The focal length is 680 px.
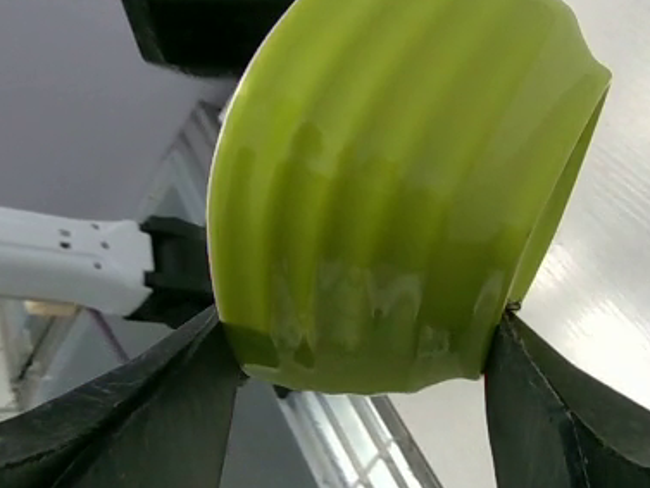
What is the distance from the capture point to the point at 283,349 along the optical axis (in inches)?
4.95

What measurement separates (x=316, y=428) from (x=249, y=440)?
9.6 cm

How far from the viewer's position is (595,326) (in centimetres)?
41.8

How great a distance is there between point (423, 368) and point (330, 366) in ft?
0.059

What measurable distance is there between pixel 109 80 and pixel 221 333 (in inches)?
27.85

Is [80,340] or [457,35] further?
[80,340]

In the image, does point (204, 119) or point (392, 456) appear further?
point (204, 119)

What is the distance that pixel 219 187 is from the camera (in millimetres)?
113

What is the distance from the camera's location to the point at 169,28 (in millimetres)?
193

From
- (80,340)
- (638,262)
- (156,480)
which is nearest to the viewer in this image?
(156,480)

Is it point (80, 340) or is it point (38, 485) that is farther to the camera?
point (80, 340)

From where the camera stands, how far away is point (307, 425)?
59.7 centimetres

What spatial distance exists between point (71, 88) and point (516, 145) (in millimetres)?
737

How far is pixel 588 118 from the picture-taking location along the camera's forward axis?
0.121m

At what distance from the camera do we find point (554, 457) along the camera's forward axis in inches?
3.17

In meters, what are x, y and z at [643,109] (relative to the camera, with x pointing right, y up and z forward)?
(0.206, 0.087, 0.419)

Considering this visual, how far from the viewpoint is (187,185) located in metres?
0.823

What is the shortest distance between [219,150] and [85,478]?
54mm

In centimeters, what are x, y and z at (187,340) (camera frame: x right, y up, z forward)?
(-2.4, -1.7, 12.1)

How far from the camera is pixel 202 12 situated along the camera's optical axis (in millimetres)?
193

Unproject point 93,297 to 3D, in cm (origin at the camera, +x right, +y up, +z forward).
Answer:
(-17.4, -4.0, 53.1)

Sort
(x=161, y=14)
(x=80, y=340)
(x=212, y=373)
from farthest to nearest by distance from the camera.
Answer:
(x=80, y=340)
(x=161, y=14)
(x=212, y=373)

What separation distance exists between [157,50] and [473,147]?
0.120 meters
